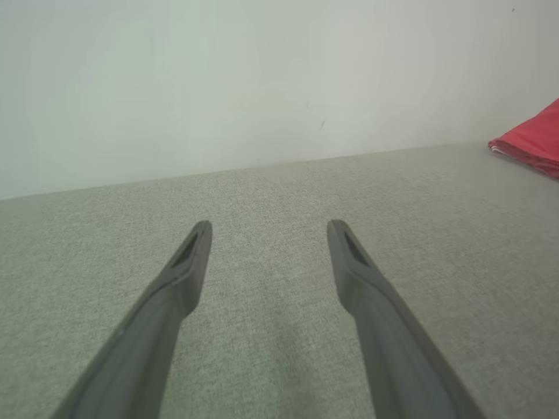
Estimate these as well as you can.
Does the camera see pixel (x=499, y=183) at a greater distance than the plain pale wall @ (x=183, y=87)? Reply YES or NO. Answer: NO
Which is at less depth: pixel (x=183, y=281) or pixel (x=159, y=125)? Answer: pixel (x=183, y=281)
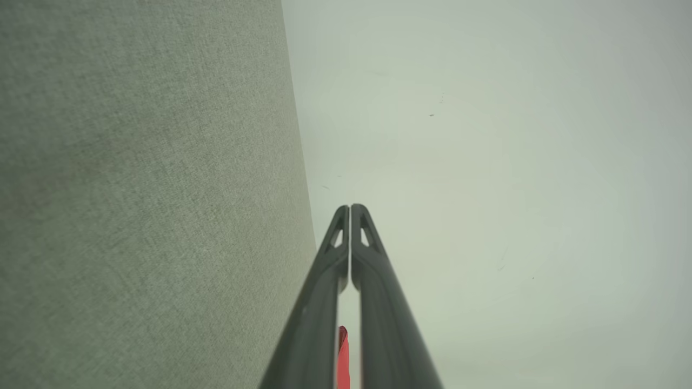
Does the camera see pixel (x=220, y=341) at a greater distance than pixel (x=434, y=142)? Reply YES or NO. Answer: NO
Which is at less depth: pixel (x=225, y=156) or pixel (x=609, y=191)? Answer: pixel (x=225, y=156)
